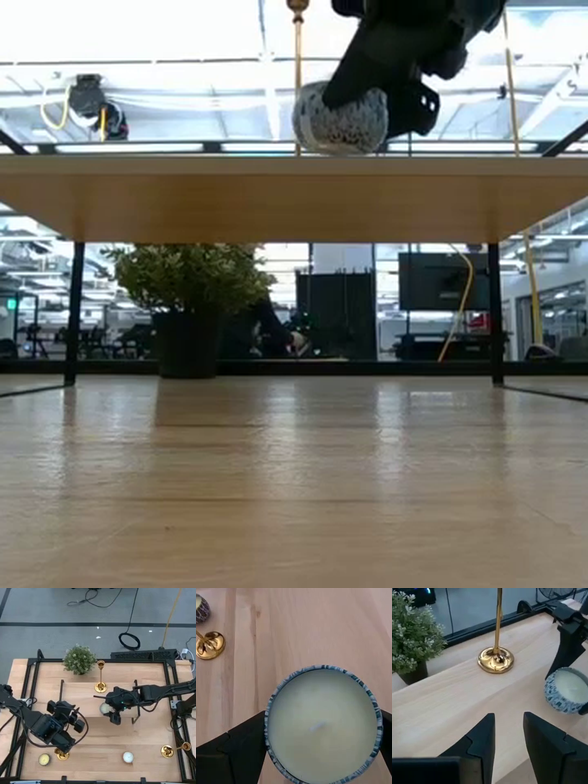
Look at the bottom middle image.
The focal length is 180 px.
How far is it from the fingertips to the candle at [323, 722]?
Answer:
17 millimetres
